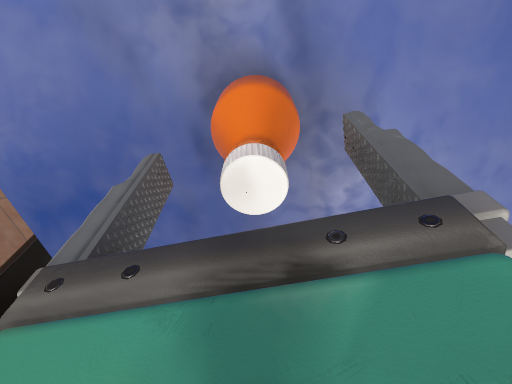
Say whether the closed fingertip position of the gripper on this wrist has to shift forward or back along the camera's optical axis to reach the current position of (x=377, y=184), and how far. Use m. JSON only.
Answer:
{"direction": "back", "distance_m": 0.054}

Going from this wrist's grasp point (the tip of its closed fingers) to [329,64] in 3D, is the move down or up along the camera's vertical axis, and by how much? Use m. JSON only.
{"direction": "up", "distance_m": 0.073}

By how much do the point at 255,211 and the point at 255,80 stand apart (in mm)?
105

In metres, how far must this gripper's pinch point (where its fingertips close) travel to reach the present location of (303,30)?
0.106

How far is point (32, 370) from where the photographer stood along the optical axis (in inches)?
2.15

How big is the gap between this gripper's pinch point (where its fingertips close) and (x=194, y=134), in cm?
9.5

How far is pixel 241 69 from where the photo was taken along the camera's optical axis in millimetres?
233

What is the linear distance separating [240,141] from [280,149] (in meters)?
0.025

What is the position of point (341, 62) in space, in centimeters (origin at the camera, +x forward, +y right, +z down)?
(23.0, 6.6, -9.9)

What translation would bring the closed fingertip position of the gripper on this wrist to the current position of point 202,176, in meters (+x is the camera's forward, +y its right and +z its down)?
(0.096, -0.048, 0.010)

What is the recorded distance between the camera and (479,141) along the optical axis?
0.262 meters

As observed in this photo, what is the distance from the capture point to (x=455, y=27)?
218 millimetres

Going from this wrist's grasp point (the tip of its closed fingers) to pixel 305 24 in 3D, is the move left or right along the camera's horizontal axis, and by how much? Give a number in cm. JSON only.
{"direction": "right", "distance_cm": 3.8}

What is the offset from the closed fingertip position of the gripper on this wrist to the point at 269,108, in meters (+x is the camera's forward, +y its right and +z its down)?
(0.003, 0.010, -0.027)

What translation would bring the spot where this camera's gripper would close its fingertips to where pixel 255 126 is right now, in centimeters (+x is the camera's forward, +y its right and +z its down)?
(-1.1, 0.2, -1.3)

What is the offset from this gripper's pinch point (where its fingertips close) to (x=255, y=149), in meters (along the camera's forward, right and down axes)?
(-0.039, 0.002, 0.004)

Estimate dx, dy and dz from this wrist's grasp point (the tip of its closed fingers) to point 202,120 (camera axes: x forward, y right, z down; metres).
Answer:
(0.069, -0.043, -0.036)

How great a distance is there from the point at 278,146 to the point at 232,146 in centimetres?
2.7

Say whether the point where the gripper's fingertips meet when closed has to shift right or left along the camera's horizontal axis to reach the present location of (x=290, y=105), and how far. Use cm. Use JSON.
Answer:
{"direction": "right", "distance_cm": 2.5}

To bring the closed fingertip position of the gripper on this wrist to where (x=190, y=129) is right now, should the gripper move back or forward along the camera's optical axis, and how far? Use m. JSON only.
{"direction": "forward", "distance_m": 0.073}
